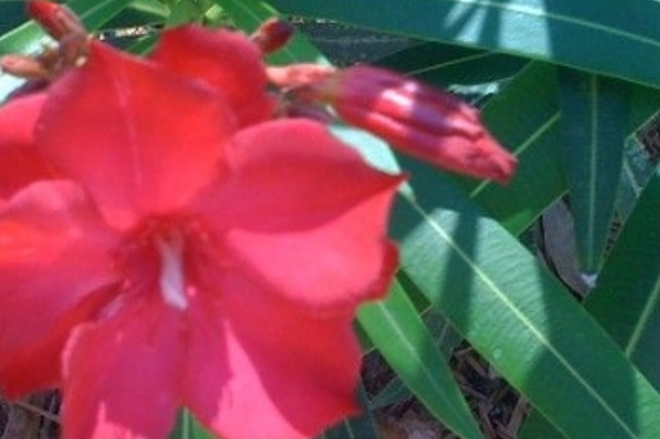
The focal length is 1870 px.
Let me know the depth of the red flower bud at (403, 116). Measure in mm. Its depth is about 254 millimeters.
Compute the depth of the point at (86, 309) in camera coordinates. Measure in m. I'd estimate 0.258 meters.
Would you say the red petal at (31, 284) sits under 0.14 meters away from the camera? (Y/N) N
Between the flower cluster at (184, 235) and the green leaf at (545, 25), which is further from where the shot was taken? The more distant is the green leaf.
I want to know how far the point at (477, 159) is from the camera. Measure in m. Roughly 0.253 meters from the viewpoint.
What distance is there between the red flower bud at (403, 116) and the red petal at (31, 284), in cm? roughly 5.5 centimeters
